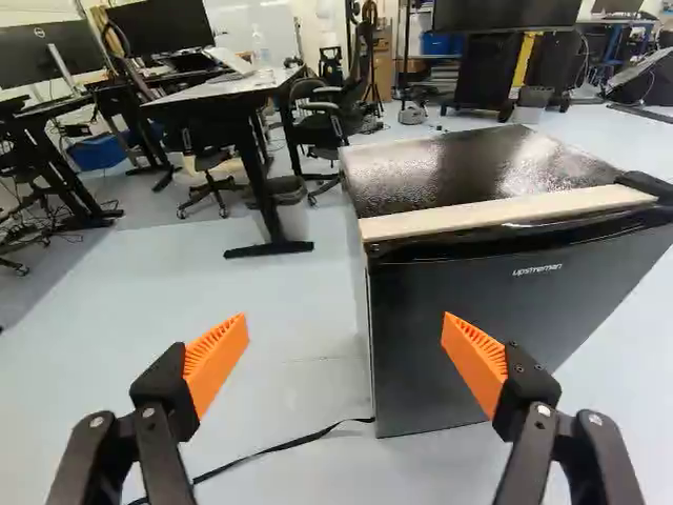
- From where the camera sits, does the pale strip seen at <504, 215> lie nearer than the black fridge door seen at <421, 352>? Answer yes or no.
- Yes
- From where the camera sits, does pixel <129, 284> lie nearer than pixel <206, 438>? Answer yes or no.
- No
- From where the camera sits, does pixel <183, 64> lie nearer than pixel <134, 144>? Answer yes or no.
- Yes
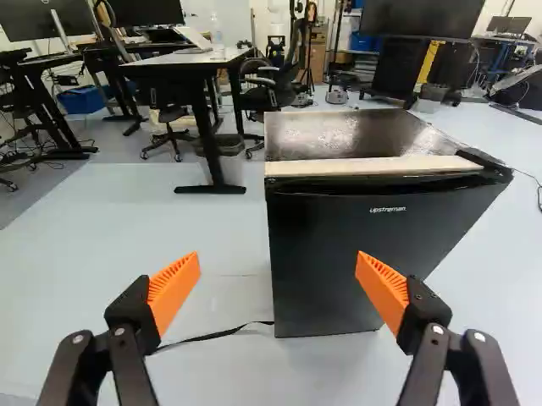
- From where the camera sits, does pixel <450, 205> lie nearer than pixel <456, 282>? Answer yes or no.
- Yes
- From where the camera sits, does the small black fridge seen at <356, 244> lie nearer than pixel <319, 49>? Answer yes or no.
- Yes
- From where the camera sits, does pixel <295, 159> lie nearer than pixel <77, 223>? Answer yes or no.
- Yes
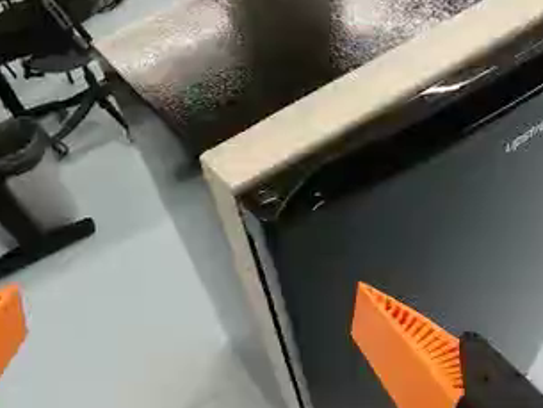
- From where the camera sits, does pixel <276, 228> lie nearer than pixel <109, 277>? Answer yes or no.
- Yes
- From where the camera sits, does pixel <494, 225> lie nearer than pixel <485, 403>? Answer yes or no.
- No
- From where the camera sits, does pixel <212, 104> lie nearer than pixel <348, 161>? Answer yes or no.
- No
